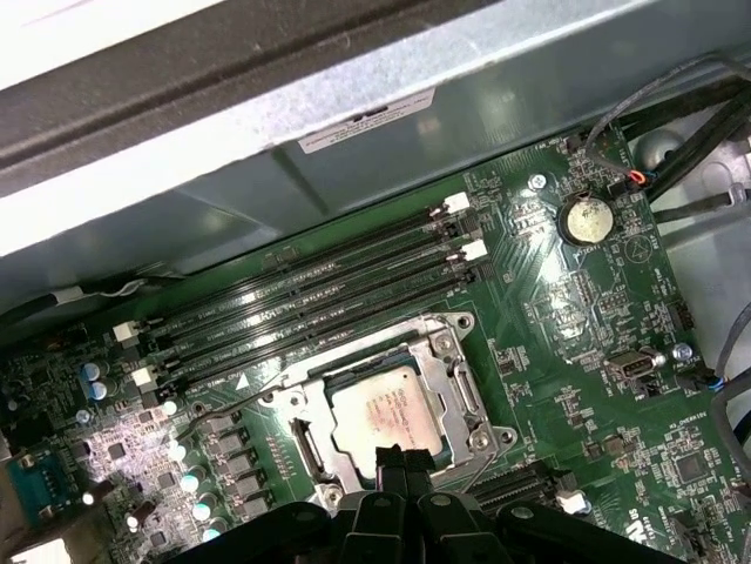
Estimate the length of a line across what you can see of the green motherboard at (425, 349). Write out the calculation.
Real size ≈ 31.1 cm
Opposite edges: (13, 350), (697, 349)
Apparent size = sqrt((697 - 13)^2 + (350 - 349)^2) = 684 px
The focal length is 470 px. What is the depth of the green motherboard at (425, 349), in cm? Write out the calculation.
Depth = focal length * real size / apparent size = 470 * 31.1 / 684 = 21.4 cm
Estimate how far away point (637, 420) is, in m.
0.209
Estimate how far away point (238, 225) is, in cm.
16.0
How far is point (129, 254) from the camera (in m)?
0.148
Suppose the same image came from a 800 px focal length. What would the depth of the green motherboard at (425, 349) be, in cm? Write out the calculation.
Depth = focal length * real size / apparent size = 800 * 31.1 / 684 = 36.4 cm
